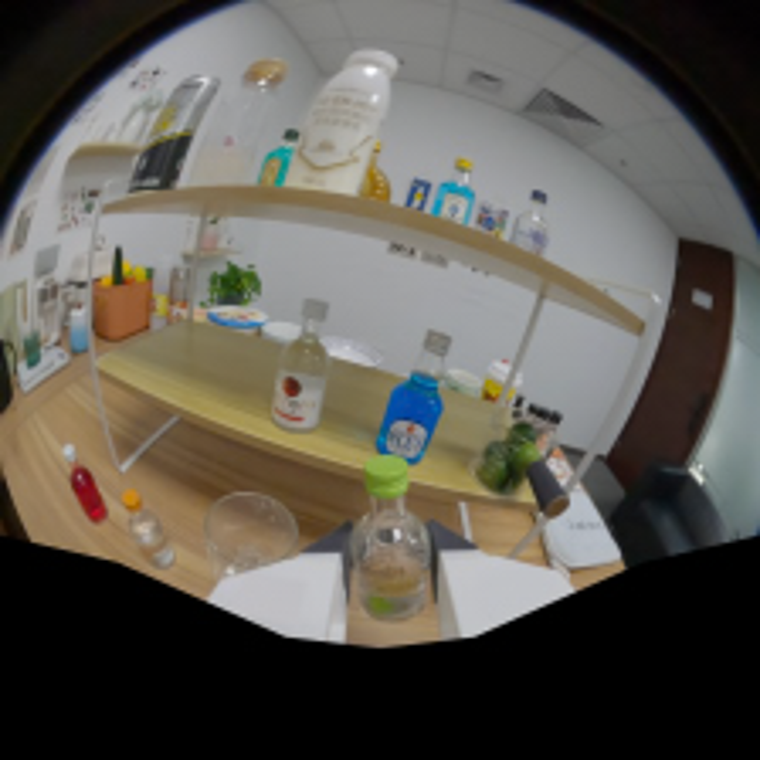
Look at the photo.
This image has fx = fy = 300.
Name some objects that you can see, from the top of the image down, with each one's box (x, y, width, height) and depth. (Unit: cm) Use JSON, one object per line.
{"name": "blue glass bottle", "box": [258, 129, 41, 58], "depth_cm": 23.1}
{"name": "blue glass bottle", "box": [431, 156, 44, 68], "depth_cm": 23.1}
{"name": "wooden two-tier shelf", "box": [95, 187, 550, 322], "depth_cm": 25.5}
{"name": "white bottle", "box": [509, 190, 41, 64], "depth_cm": 23.5}
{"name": "clear bottle with grey cap", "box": [271, 299, 58, 132], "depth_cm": 19.8}
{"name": "blue glass bottle", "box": [377, 329, 74, 136], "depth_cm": 20.1}
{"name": "clear glass bowl", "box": [204, 492, 95, 88], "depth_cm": 19.9}

